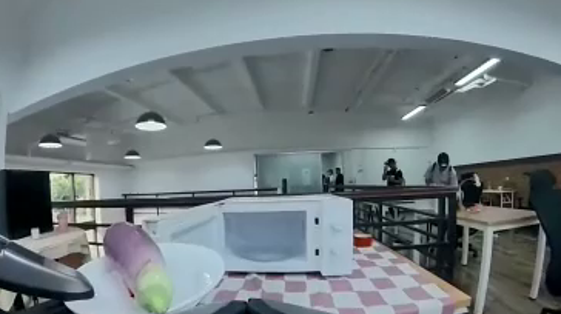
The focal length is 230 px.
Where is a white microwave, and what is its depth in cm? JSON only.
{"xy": [278, 234], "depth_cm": 79.8}
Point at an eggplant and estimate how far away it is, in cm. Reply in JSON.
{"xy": [134, 253], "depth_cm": 17.7}
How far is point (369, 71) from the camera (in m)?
4.098
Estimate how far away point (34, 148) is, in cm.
411.9
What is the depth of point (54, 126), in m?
4.485
